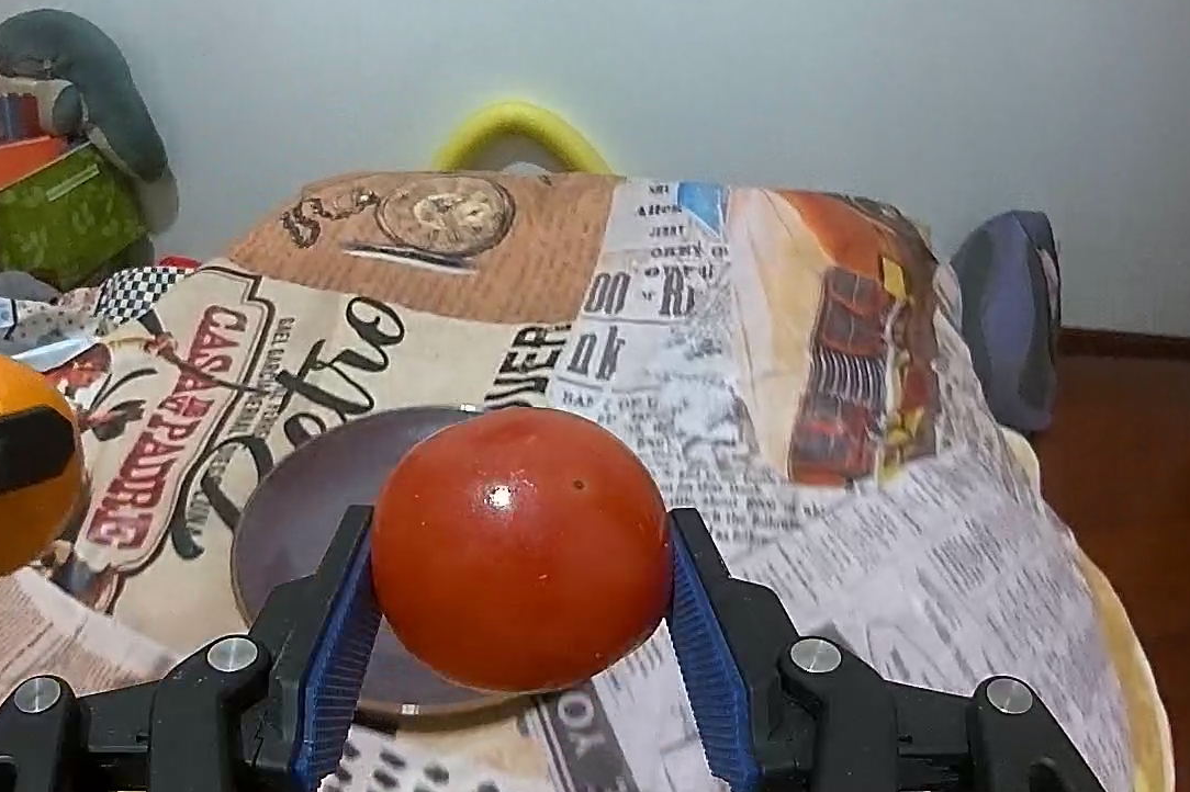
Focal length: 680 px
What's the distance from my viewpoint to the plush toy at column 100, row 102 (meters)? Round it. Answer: 1.28 m
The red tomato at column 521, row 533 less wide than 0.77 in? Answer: Nope
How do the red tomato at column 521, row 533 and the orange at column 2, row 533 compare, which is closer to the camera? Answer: The red tomato
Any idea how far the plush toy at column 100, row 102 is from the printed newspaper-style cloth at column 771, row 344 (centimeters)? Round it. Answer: 154 cm
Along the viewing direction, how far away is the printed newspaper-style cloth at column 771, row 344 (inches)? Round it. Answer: 17 in
